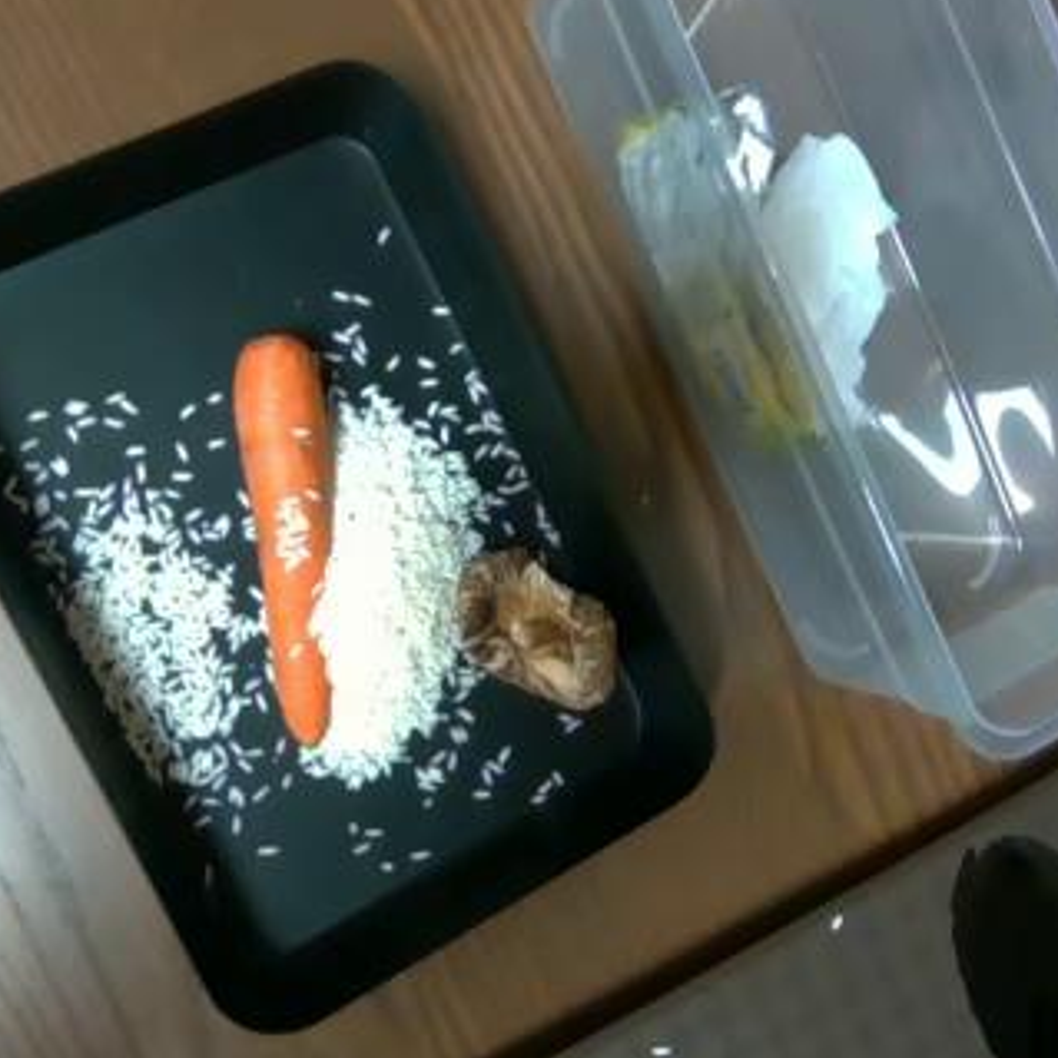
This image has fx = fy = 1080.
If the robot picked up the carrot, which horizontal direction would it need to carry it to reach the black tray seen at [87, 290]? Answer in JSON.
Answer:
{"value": "left"}
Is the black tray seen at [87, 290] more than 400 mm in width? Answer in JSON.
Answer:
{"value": false}
